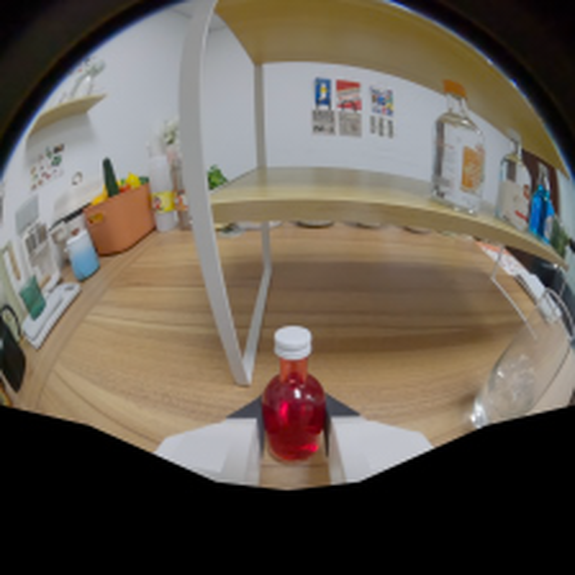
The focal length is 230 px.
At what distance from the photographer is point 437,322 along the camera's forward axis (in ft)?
0.800

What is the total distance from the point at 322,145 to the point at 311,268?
1.659 metres

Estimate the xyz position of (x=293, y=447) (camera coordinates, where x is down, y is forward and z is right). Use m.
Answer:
(0.087, 0.100, 0.003)

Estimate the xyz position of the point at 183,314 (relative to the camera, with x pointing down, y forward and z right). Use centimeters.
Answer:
(3.3, 27.0, -13.6)

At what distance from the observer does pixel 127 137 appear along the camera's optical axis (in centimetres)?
66.0

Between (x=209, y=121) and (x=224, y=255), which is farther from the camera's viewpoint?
(x=209, y=121)

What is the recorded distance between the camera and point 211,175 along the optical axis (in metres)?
1.112

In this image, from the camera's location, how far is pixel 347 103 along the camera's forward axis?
1294mm

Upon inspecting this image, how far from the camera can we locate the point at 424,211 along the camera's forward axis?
9.2cm

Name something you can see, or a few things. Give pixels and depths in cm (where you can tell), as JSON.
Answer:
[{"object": "small red bottle", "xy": [293, 409], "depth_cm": 9.5}, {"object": "wooden worktop", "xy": [360, 309], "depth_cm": 27.2}, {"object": "blue bottle", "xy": [540, 198]}, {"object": "clear square bottle", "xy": [460, 160]}, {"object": "clear glass", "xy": [514, 386]}, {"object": "orange pot", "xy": [121, 219], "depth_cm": 41.3}]

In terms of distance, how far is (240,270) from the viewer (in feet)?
1.170

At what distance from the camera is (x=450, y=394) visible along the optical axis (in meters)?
0.159

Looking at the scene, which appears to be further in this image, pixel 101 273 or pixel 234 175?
pixel 234 175

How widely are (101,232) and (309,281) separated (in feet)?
1.735

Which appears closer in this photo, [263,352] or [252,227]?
[263,352]

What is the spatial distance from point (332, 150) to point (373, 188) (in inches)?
71.56

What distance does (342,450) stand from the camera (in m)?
0.064

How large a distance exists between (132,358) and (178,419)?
4.14 inches
